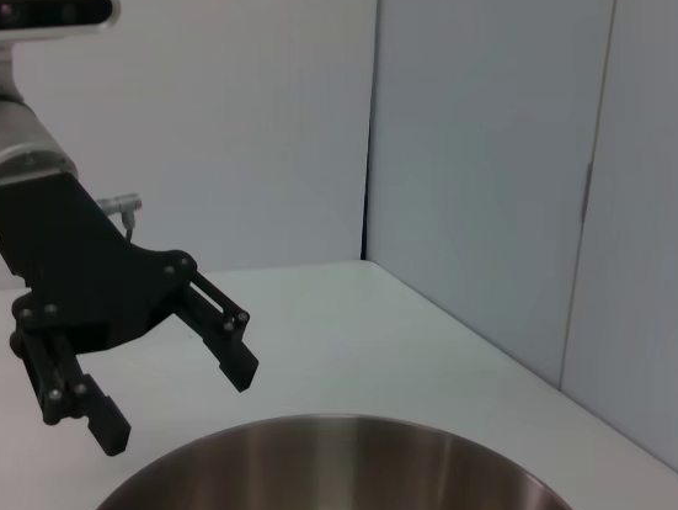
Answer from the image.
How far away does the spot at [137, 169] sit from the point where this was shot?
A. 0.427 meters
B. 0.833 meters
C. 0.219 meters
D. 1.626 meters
B. 0.833 meters
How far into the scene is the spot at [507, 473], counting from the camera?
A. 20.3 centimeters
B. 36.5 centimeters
B. 36.5 centimeters
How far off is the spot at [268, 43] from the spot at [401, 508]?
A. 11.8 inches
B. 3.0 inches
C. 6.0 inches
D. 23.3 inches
D. 23.3 inches
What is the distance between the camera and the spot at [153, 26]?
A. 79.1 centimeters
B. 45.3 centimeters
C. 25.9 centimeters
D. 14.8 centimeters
A. 79.1 centimeters
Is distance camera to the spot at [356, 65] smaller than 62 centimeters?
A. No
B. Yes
A. No
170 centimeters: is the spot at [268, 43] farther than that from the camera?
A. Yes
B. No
B. No
